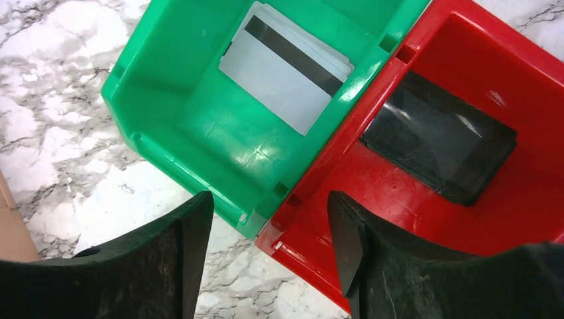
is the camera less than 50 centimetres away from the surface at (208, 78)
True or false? true
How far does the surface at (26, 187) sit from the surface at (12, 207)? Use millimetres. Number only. 22
